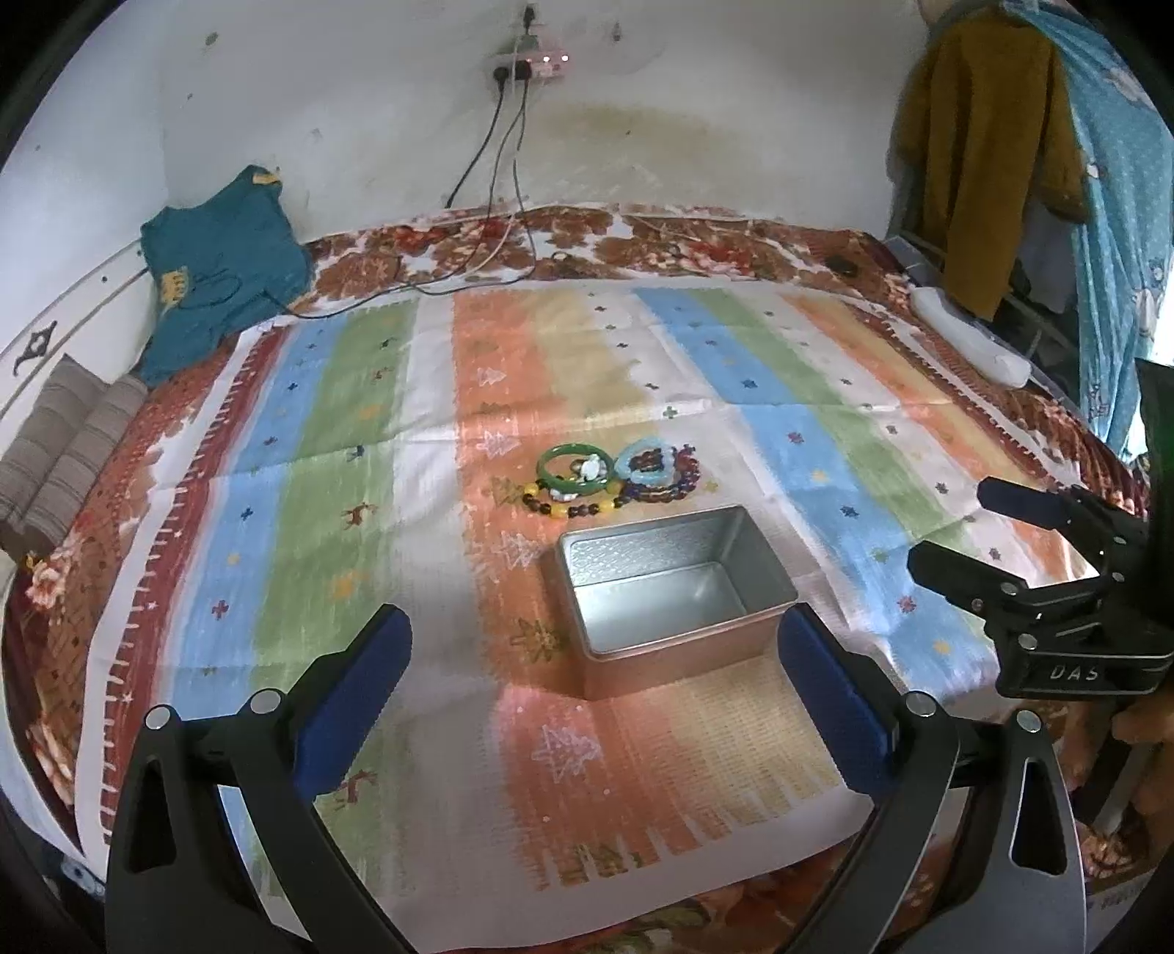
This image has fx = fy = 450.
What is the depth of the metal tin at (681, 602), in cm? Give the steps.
Physical size ≈ 11.0 cm
Opposite edges: (662, 517), (697, 674)
Size in pixels = √((697 - 662)² + (674 - 517)²) = 161 px
Depth = focal length × physical size / size in pixels = 450 × 11.0 / 161 = 30.7 cm
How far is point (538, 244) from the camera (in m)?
0.863
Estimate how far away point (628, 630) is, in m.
0.311
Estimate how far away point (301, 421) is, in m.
0.449
